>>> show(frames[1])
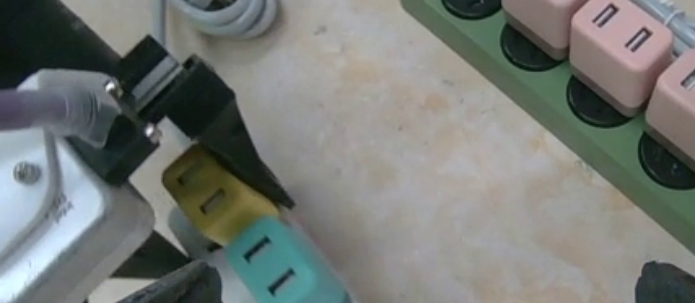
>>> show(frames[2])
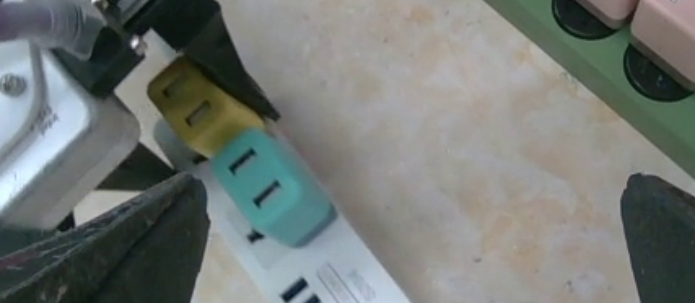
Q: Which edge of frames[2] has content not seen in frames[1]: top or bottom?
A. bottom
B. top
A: A. bottom
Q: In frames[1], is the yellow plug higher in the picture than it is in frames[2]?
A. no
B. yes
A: A. no
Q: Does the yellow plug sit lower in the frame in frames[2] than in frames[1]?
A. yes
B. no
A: B. no
